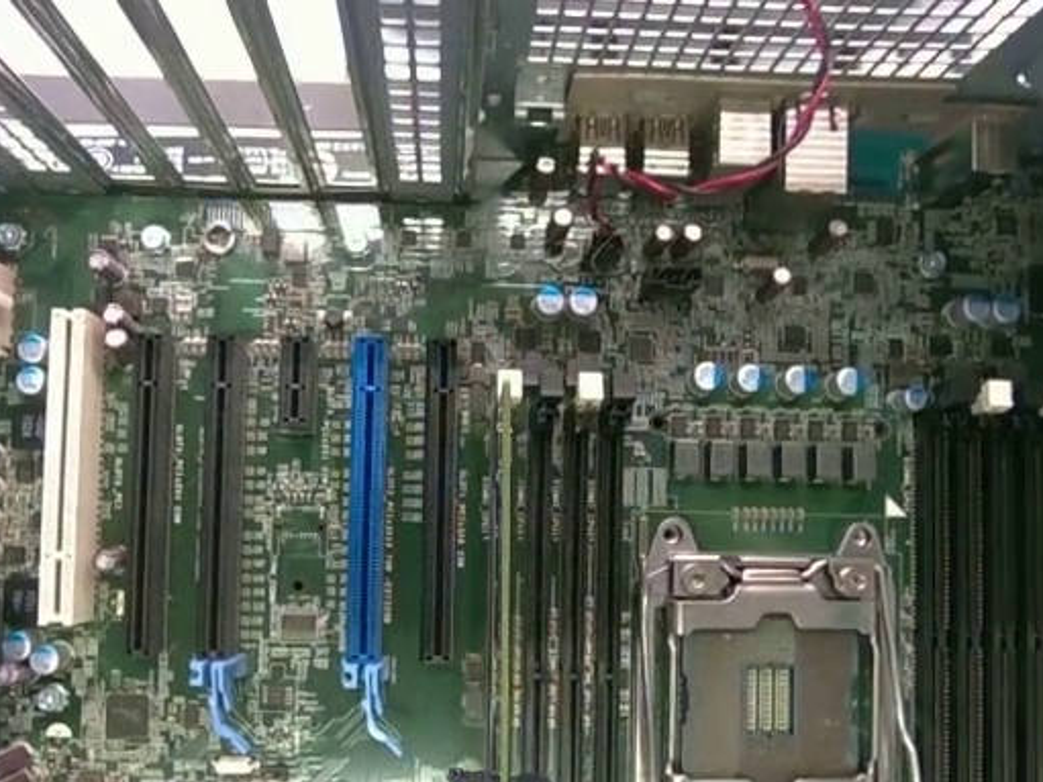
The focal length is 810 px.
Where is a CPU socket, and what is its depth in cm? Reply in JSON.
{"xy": [772, 740], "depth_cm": 23.0}
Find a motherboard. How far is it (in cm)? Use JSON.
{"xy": [654, 509], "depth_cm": 23.4}
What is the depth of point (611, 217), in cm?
23.6
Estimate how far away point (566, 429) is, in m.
0.231
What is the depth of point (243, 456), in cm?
23.1
